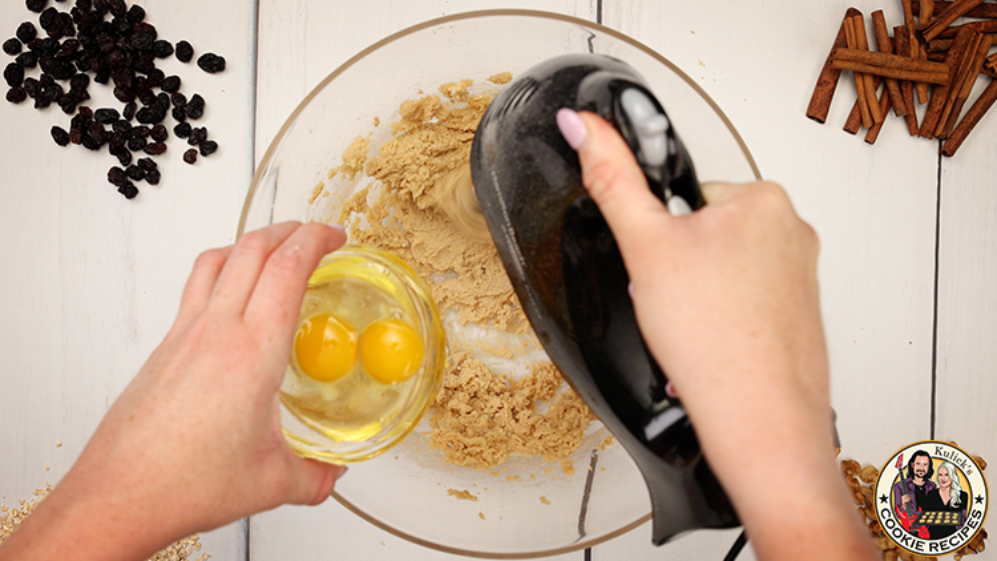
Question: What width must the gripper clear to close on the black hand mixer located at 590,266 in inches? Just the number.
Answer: 3.1

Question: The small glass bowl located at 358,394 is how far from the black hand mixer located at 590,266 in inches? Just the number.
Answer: 4.9

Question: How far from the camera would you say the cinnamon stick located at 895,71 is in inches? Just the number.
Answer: 16.3

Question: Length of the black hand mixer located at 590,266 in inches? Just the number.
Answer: 7.4

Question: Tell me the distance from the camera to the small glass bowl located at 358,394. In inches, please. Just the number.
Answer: 13.0

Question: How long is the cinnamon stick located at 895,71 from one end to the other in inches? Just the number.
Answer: 2.6

